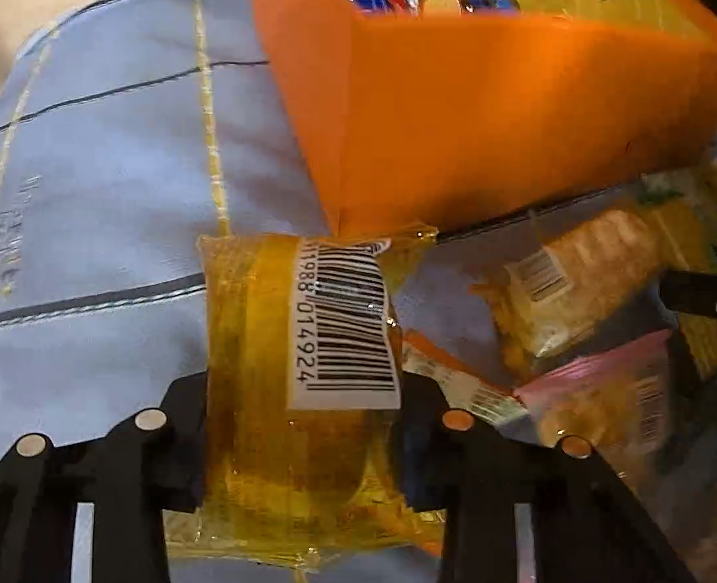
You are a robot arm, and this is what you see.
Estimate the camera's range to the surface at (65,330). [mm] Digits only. 148
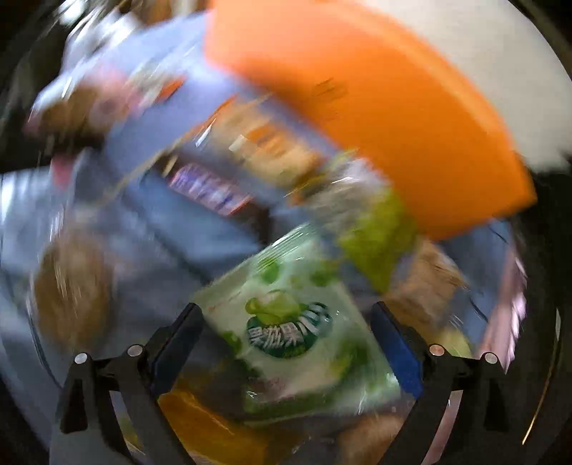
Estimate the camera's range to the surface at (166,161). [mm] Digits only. 148
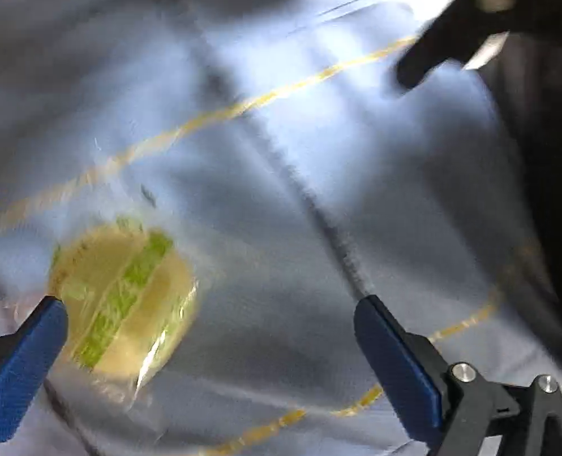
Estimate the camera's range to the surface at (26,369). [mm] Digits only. 68
